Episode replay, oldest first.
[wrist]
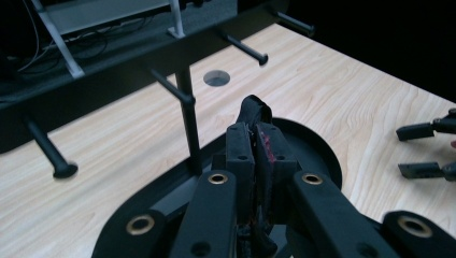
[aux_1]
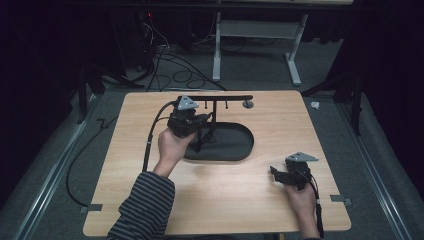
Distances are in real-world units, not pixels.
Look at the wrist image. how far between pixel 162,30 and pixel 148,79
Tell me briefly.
The straight-line distance between pixel 162,30 and pixel 148,79 is 72.0 inches.

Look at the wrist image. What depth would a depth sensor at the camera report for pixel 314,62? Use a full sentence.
The estimated depth of pixel 314,62 from the camera is 18.4 inches.

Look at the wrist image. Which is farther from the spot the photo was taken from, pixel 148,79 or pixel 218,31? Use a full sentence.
Of pixel 148,79 and pixel 218,31, the more remote from the camera is pixel 218,31.

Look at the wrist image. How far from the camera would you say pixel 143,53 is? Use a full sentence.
The distance from the camera to pixel 143,53 comes out to 5.3 inches.

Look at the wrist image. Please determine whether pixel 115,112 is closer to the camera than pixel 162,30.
Yes

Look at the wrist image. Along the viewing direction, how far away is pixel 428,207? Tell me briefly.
The camera is separated from pixel 428,207 by 11.0 inches.

